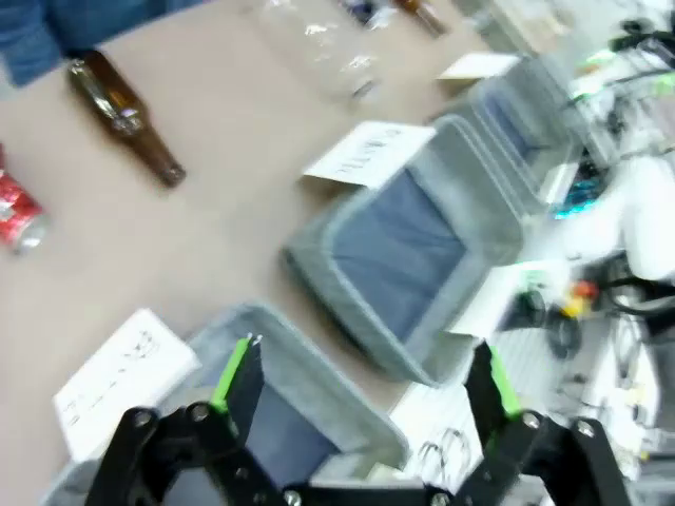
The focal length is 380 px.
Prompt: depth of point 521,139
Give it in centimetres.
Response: 71.0 centimetres

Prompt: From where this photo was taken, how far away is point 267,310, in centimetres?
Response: 30.7 centimetres

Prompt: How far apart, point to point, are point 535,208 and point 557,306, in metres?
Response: 0.455 metres

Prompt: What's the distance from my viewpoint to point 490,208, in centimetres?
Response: 52.1 centimetres

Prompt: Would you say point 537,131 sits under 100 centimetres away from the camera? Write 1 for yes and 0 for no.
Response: 1

